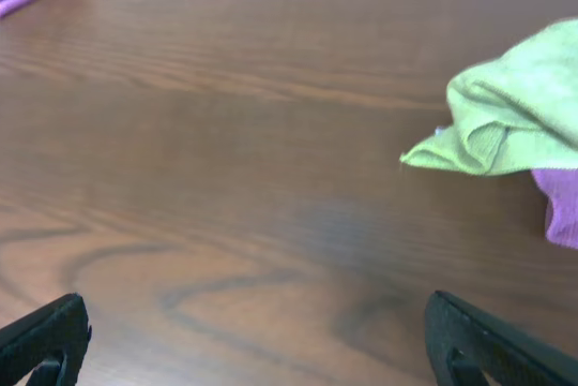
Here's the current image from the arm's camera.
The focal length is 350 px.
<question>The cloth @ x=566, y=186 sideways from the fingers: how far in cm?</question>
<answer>right 23.6</answer>
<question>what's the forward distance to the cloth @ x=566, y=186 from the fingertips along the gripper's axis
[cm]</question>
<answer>16.6</answer>
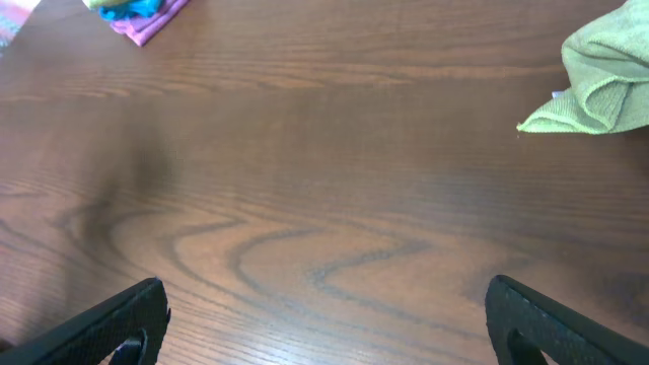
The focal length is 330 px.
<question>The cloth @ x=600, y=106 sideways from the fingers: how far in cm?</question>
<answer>right 23.0</answer>
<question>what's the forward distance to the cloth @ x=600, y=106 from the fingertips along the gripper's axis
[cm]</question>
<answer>20.1</answer>
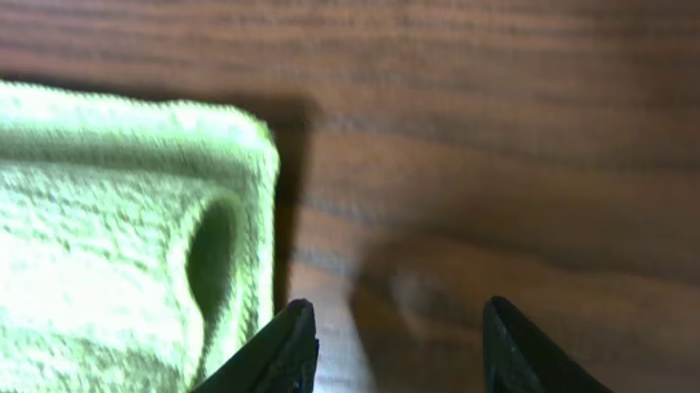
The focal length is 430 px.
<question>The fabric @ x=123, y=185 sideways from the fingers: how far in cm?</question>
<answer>left 6.4</answer>
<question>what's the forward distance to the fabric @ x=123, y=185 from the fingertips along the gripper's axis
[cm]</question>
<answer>1.9</answer>
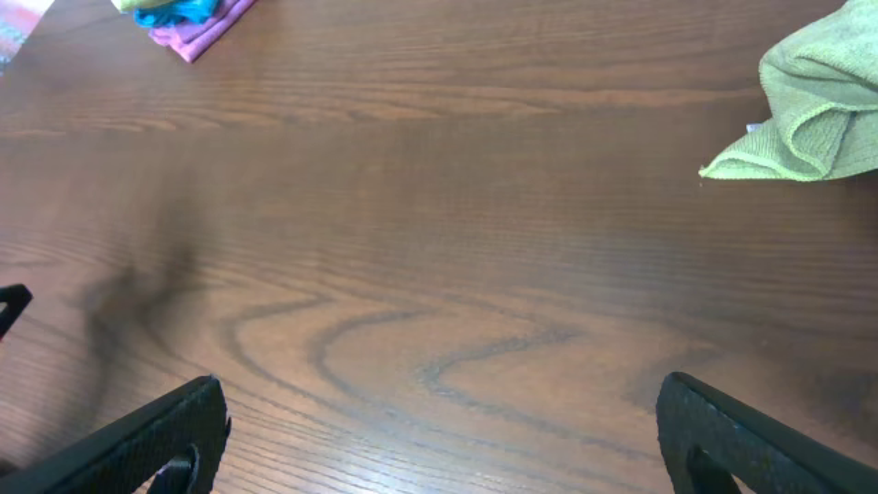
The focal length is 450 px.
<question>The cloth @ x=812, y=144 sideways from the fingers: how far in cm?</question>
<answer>right 23.0</answer>
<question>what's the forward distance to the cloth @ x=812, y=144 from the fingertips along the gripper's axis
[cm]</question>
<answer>20.1</answer>
